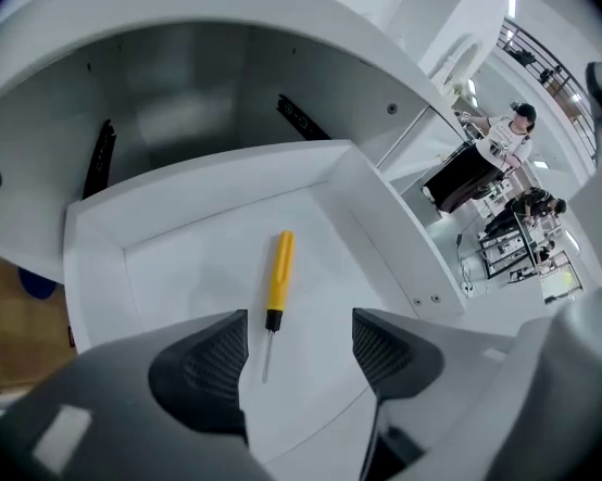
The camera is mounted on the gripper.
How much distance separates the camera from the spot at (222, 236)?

17.7 cm from the camera.

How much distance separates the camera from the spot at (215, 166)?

13.2 cm from the camera.

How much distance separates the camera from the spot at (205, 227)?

17.3 cm from the camera.

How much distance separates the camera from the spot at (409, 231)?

19.4 cm from the camera.

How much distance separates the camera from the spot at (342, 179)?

24.6 cm from the camera.

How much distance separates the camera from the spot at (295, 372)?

14.4 cm from the camera.

